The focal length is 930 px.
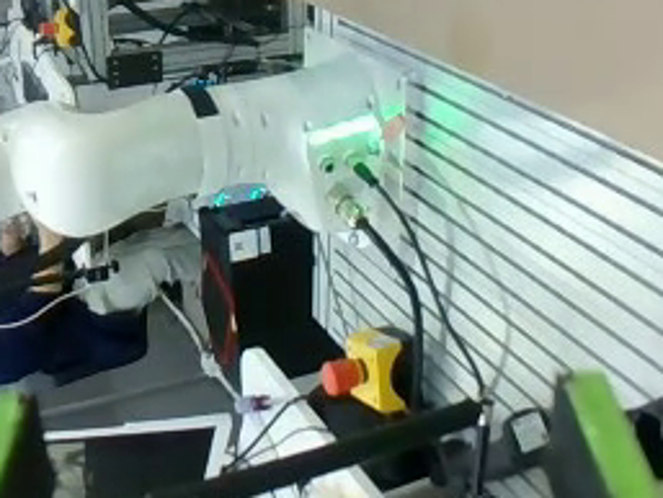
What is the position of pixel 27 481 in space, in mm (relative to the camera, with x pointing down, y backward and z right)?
(33, -123, -42)

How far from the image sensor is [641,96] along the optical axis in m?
0.456

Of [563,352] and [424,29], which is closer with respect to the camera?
[424,29]

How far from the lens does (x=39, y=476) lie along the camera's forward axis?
13.0 centimetres

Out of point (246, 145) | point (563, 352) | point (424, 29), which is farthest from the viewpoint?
point (246, 145)

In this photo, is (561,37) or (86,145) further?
(86,145)

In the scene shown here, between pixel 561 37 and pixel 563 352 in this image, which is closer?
pixel 561 37

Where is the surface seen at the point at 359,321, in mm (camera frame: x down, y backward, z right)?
(89, -1143, 36)

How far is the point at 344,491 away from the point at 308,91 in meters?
0.432

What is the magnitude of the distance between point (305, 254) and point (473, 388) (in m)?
1.474

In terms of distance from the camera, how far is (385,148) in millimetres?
960

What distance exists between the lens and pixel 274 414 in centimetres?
115.1

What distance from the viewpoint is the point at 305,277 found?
2.403m

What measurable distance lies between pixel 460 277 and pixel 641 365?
0.827ft

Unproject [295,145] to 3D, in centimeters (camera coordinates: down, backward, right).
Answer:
(-10.6, -95.4, -3.7)

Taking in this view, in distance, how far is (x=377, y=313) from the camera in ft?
3.565

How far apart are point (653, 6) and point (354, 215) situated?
0.572m

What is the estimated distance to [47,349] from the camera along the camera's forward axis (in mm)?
2733

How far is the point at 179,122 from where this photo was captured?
35.83 inches

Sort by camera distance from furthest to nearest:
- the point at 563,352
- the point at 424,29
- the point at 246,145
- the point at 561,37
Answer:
1. the point at 246,145
2. the point at 563,352
3. the point at 424,29
4. the point at 561,37

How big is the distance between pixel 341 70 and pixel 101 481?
533 mm

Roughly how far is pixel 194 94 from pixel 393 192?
0.760 ft

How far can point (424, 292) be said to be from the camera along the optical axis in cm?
98.2
